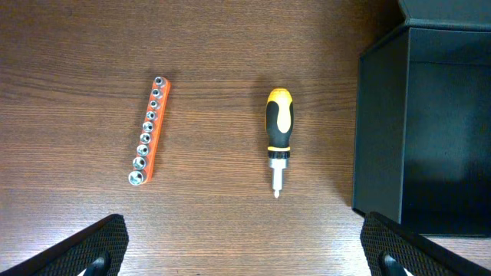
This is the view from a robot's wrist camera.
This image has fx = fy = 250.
Q: Does the orange socket rail at <140, 175> appear on the left or right relative to the tool tip? Use a full sentence.
A: From the hand's current position, the orange socket rail at <140, 175> is to the left.
Q: Does the box at <422, 176> lie closer than 40 centimetres to the tips of the claw? (Y/N)
A: Y
Q: Distance, please: fingertips to the yellow-black screwdriver at <278, 119>. Use a full sentence.
A: The gap between the jaw tips and the yellow-black screwdriver at <278, 119> is about 17.5 centimetres.
Q: how far ahead along the gripper direction is the orange socket rail at <140, 175>
Use a full sentence.
A: The forward offset of the orange socket rail at <140, 175> from the gripper's fingertips along the gripper's axis is 15.2 centimetres.
